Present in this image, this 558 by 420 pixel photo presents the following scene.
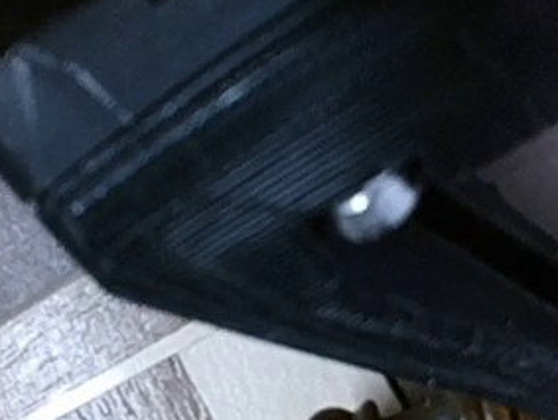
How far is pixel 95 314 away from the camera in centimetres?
10.9

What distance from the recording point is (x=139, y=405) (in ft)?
0.347

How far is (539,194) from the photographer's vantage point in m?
0.097

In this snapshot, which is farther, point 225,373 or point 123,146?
point 225,373

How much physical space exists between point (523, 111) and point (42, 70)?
0.093 ft

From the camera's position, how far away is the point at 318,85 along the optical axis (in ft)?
0.118

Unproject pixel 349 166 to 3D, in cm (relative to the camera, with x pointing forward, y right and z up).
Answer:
(4.0, 0.4, 0.3)

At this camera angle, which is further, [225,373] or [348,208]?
[225,373]

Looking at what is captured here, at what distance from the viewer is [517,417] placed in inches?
2.98

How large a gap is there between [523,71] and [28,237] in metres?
0.129

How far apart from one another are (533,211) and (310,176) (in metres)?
0.067

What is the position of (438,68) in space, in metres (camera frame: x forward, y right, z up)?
(0.035, 0.009, 0.008)

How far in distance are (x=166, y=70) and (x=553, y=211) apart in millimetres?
76

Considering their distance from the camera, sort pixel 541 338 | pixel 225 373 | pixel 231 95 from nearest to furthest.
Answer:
1. pixel 231 95
2. pixel 541 338
3. pixel 225 373

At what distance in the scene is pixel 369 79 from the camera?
3.6 cm

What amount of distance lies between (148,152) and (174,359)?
0.236 feet

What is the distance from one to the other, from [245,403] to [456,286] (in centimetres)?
5.8

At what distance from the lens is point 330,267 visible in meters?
0.047

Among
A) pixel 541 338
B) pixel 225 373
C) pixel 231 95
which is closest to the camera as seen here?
pixel 231 95

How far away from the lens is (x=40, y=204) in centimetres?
4.3

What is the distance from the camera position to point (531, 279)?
0.248 ft

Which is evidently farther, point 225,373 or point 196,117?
point 225,373

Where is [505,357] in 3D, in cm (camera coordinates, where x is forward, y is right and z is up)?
(5.7, 2.0, -1.3)
